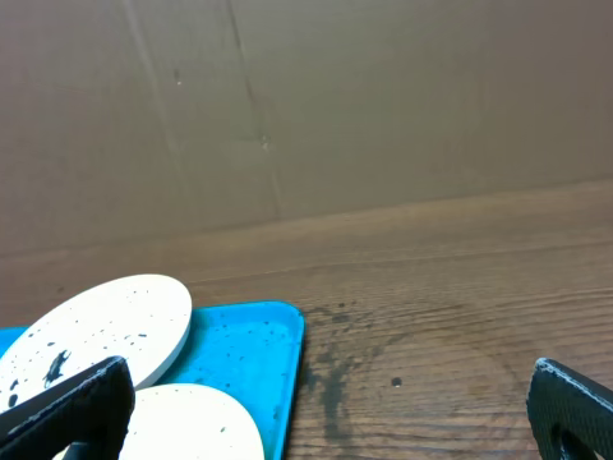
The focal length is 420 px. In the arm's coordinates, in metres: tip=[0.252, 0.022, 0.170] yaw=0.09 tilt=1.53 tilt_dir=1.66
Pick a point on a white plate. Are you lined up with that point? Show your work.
White plate: at (125, 320)
Where the gripper would land if lowered vertically: below the picture
Offset right in the picture ≈ -0.250 m
Offset up in the picture ≈ 0.277 m
Picture right, in the arm's axes = (cos(yaw), sin(yaw)) = (cos(0.09), sin(0.09)) = (0.996, 0.090)
Picture up, in the arm's axes = (-sin(yaw), cos(yaw)) = (-0.090, 0.996)
Move = offset right × picture right + offset up × picture up = -0.250 × (0.996, 0.090) + 0.277 × (-0.090, 0.996) = (-0.274, 0.253) m
Goal = tip + move = (0.252, 0.022) + (-0.274, 0.253) = (-0.022, 0.275) m
Length of the move = √((-0.274)² + 0.253²) = 0.373 m
Lined up (within 0.02 m)? 0.373 ≥ 0.02, so no
